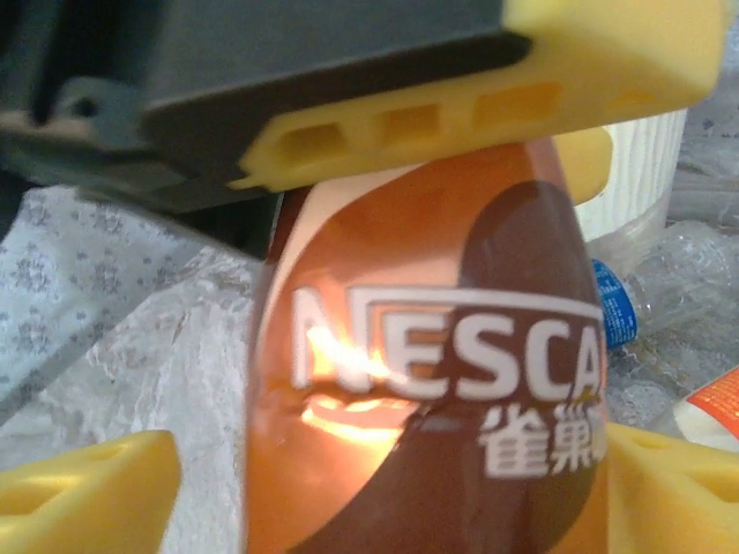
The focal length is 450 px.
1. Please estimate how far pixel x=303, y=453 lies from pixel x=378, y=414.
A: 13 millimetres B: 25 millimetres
A
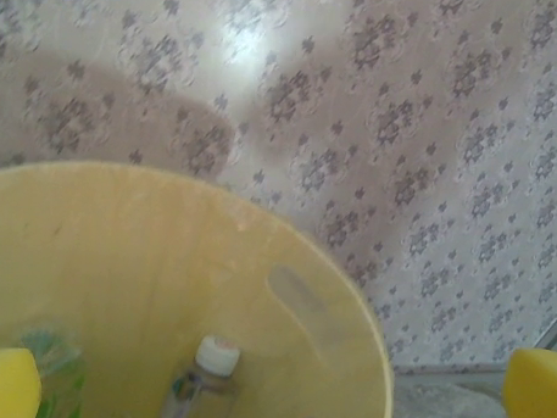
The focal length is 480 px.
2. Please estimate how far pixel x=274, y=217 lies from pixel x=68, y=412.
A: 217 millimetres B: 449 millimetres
A
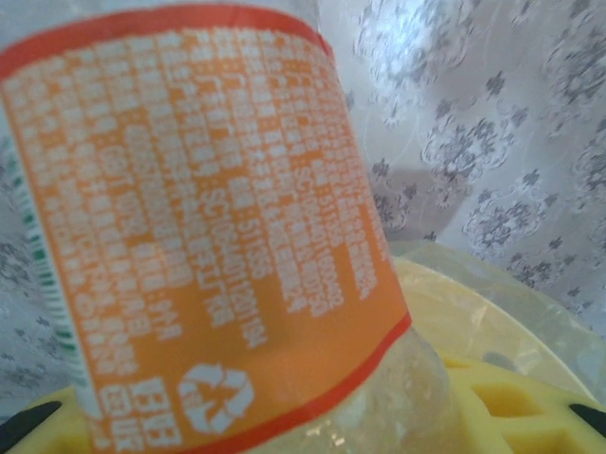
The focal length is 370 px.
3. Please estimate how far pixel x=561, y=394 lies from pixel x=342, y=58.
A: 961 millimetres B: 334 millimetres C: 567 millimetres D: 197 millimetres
D
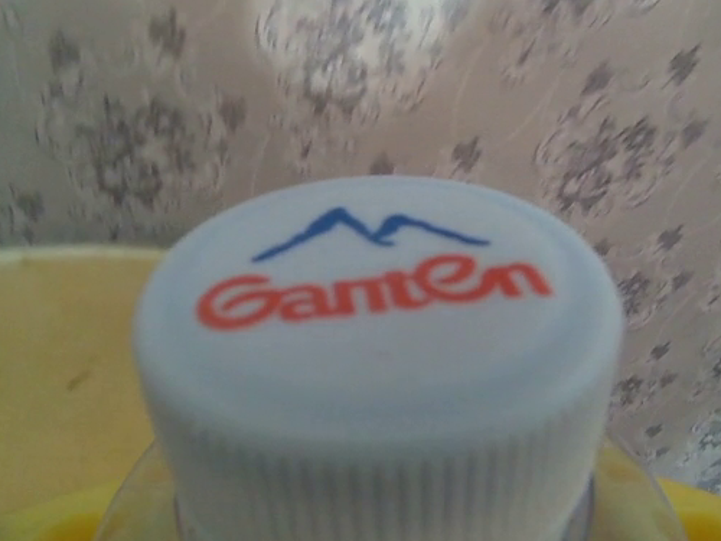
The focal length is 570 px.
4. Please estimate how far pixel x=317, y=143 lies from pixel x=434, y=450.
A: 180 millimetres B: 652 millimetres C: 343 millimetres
A
